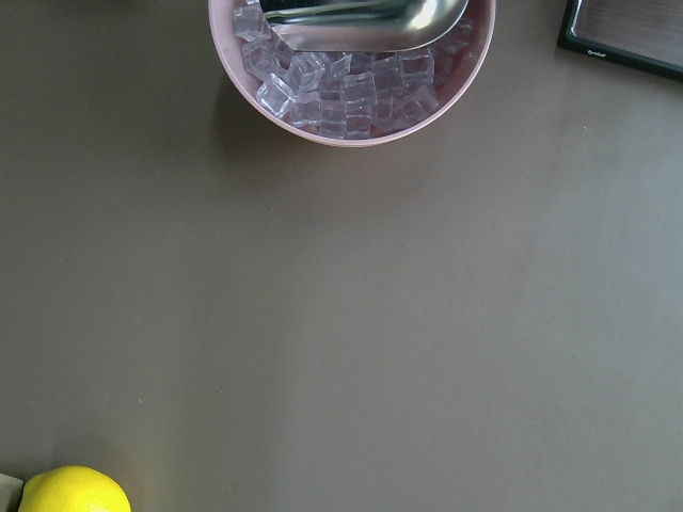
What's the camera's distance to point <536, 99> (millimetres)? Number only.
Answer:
442
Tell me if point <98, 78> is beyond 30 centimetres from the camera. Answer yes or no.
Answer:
yes
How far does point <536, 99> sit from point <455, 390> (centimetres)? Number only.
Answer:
26.9
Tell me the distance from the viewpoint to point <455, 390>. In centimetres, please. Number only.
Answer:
43.4
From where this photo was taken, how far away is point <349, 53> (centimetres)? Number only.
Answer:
37.5
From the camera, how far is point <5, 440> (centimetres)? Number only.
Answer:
43.0
